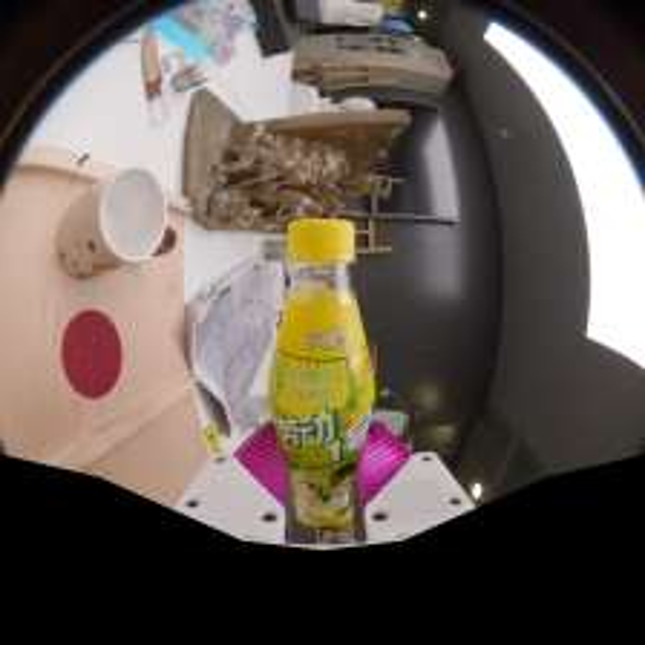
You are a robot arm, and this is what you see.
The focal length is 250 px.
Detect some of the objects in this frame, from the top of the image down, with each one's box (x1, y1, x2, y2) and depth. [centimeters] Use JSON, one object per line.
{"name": "brown wooden sculpture", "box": [184, 89, 409, 233], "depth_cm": 36.6}
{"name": "black monitor", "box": [374, 101, 461, 222], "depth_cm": 199.4}

